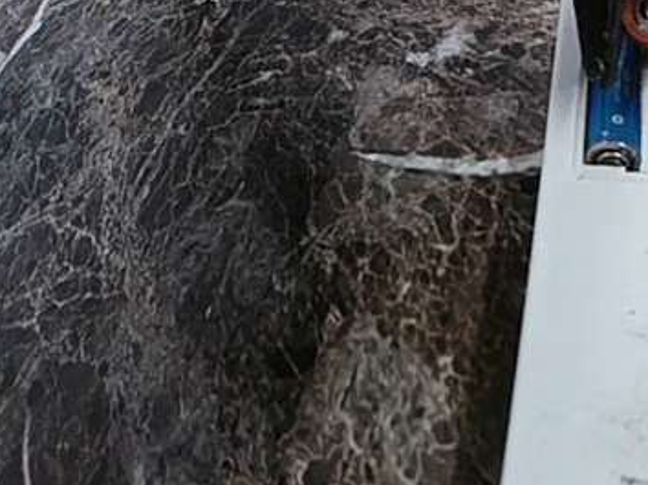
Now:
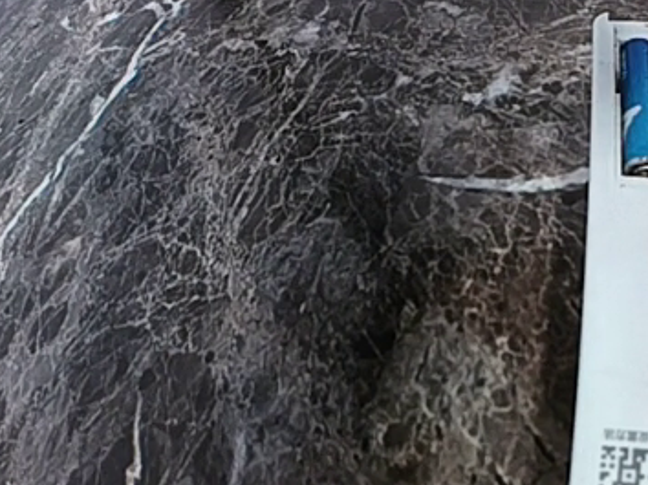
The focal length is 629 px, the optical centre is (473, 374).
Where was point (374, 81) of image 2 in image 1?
[303, 36]
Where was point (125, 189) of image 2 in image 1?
[18, 161]
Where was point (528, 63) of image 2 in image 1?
[485, 20]
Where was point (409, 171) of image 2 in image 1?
[338, 145]
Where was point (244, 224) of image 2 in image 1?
[145, 205]
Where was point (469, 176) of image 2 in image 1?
[410, 153]
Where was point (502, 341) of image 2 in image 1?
[445, 361]
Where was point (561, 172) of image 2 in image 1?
[520, 153]
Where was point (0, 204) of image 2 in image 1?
out of view
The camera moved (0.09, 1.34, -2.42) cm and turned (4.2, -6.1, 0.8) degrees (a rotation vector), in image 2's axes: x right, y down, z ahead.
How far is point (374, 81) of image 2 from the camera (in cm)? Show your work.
In image 1: (303, 36)
Lens distortion: too large to triangulate
Depth by eye ~ 17.8 cm
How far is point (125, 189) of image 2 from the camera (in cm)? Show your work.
In image 1: (18, 161)
Lens distortion: too large to triangulate
Depth by eye ~ 18.3 cm
